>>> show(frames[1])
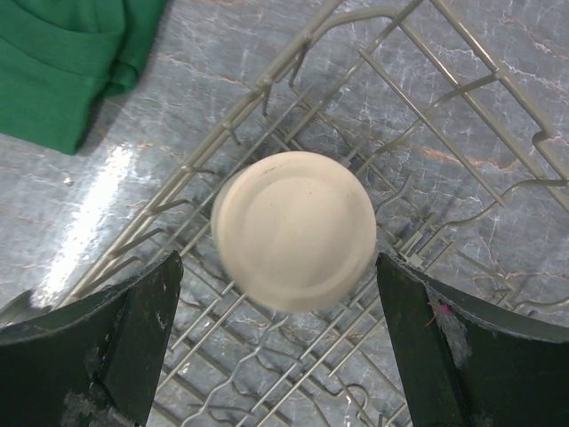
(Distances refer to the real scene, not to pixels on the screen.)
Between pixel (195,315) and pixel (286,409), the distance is 11 cm.
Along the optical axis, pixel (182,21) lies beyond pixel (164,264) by 12 cm.
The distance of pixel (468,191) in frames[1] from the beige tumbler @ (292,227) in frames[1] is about 22 cm.
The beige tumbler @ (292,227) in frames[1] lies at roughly 13 cm from the camera.
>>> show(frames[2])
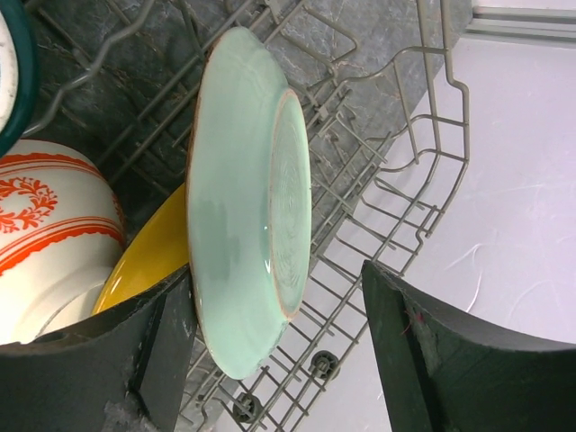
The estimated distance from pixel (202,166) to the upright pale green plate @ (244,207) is 2 cm.
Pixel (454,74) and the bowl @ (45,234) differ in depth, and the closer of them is the bowl @ (45,234).
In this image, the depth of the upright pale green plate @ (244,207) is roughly 13 cm.
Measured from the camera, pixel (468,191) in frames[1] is 29 cm away.
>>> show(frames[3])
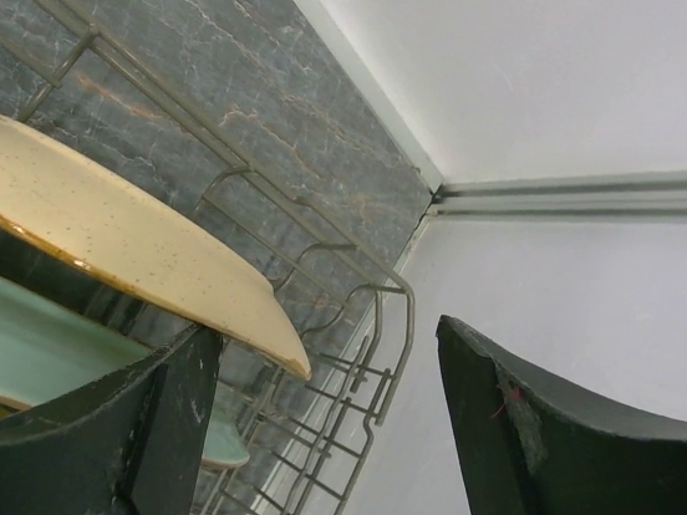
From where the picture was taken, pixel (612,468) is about 6 cm away.
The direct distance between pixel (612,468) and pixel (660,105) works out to 37 cm.
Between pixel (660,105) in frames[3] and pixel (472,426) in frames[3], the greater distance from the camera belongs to pixel (660,105) in frames[3].
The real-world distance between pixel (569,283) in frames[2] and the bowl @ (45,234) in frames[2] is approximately 45 cm.
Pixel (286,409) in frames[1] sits 29 cm from the camera.
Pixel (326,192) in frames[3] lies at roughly 41 cm from the camera.
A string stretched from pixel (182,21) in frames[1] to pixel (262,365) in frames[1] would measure 27 cm.
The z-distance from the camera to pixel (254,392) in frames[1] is 29 cm.
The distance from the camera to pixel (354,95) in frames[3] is 42 cm.
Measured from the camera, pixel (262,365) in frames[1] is 29 cm away.
